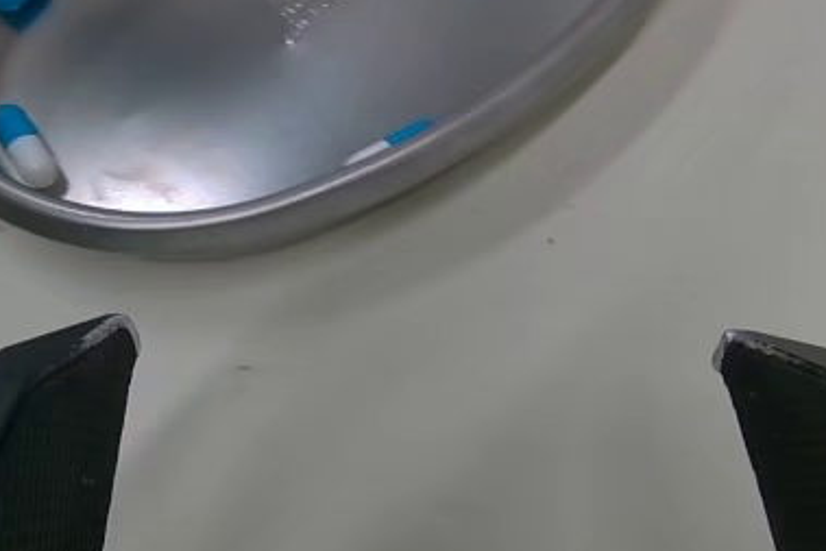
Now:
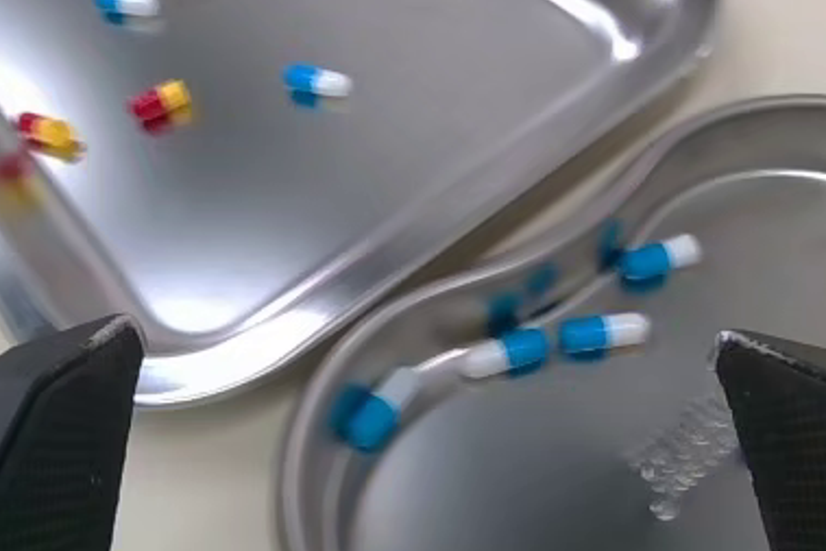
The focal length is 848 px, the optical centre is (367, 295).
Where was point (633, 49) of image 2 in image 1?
out of view
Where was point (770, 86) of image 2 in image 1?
out of view
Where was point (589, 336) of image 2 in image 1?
out of view
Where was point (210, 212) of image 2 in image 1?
out of view
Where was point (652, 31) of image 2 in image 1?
out of view
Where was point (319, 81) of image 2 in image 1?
out of view
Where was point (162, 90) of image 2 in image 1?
out of view
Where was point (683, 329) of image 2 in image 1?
out of view
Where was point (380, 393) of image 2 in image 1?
out of view
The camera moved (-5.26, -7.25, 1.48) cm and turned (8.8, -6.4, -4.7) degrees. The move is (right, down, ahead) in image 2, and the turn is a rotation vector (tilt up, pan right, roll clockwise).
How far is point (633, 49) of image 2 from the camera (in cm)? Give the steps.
Same point in image 1: out of view, so can't triangulate
Depth ≈ 24.6 cm
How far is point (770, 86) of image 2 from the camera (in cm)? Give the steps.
Same point in image 1: out of view, so can't triangulate
Depth ≈ 22.6 cm
